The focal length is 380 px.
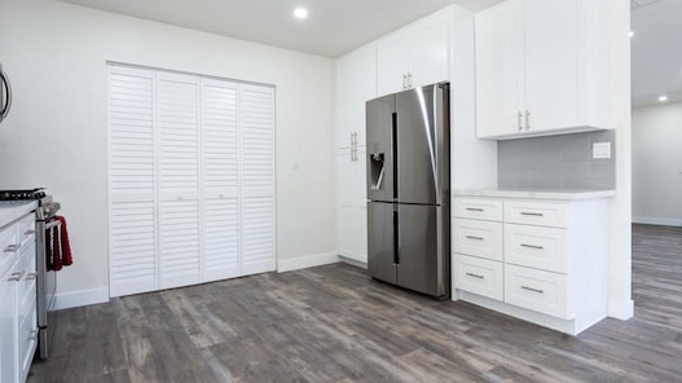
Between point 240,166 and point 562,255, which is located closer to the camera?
point 562,255

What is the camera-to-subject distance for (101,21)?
138 inches

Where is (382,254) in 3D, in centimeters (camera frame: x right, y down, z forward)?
(42, 62, 380)

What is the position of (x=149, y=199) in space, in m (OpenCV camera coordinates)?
(-1.81, 0.07, 3.76)

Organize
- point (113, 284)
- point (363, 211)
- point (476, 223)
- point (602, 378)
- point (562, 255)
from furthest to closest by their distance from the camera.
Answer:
point (363, 211)
point (113, 284)
point (476, 223)
point (562, 255)
point (602, 378)

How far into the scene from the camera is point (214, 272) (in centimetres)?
412

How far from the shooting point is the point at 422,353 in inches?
91.6

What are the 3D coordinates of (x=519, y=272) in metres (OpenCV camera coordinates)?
(1.32, 0.59, 2.73)

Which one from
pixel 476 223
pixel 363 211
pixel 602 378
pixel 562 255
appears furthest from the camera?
pixel 363 211

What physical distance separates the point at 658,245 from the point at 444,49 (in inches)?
191

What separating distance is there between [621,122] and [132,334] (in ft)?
12.7

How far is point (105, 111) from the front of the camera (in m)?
3.53

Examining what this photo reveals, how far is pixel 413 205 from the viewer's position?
3440 millimetres

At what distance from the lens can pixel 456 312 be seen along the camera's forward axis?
300cm

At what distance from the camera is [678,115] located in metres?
7.02

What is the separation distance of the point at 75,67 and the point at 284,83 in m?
1.96

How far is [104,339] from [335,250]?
2661 mm

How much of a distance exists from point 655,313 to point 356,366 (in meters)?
2.41

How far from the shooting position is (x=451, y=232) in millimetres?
3271

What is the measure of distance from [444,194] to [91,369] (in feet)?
8.81

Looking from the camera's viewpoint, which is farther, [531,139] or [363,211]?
[363,211]

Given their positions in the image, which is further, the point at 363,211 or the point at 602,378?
the point at 363,211

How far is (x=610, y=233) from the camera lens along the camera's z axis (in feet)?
9.19
